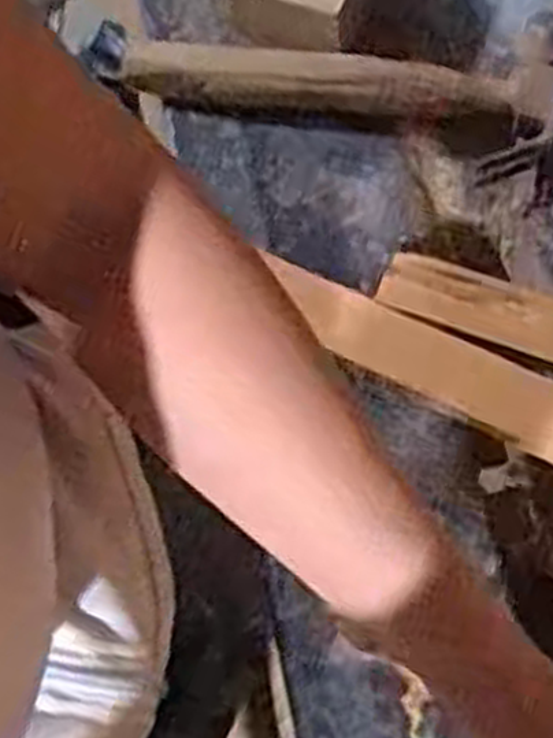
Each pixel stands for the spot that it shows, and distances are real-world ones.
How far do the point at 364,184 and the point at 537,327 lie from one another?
0.157 metres

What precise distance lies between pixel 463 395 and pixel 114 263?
325 millimetres

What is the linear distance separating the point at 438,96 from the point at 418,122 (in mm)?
23

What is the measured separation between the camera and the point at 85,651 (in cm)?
39.1

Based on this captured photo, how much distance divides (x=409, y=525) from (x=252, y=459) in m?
0.056

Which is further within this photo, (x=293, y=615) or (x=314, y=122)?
(x=314, y=122)

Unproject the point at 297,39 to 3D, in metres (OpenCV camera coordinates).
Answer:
(0.013, -0.229, 0.716)

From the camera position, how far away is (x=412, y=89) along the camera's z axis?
27.73 inches

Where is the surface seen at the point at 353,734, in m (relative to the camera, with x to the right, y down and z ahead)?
(0.043, 0.189, 0.593)

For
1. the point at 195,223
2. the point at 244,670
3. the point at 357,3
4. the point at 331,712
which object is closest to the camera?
the point at 195,223

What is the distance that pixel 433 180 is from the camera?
0.717 metres

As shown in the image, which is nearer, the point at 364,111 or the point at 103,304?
the point at 103,304

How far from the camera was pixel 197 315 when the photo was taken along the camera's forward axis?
354 mm

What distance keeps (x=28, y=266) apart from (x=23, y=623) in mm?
109

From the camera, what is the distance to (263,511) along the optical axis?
0.375 meters

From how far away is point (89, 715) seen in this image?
39.5cm

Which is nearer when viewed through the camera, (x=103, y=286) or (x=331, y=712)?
(x=103, y=286)

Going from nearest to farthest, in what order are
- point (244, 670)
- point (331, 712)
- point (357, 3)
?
point (331, 712) → point (357, 3) → point (244, 670)

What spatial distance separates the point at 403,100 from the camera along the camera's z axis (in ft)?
2.323

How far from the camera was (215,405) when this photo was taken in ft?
1.184

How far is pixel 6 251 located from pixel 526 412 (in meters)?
0.355

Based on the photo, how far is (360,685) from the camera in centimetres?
60.1

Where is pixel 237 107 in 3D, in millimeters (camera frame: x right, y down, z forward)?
(-28, -183, 734)
